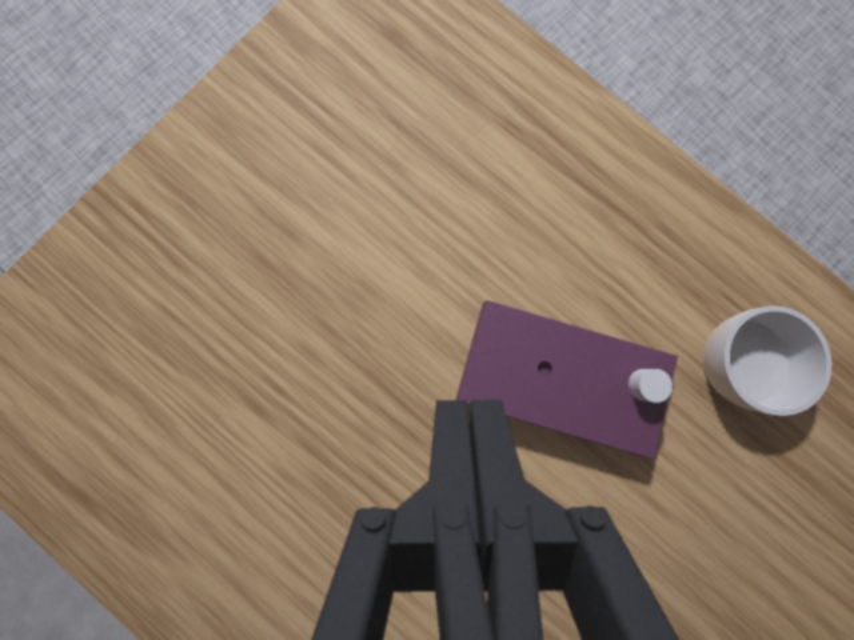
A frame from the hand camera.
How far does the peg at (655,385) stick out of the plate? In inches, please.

0.4 in

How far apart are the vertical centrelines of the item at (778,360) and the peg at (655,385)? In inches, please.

2.4 in

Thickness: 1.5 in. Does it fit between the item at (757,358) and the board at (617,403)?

No

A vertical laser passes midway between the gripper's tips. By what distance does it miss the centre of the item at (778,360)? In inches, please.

6.0 in

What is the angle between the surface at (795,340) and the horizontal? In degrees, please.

81 deg

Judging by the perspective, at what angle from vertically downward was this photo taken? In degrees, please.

7 deg

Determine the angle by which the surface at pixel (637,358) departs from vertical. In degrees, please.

90 deg

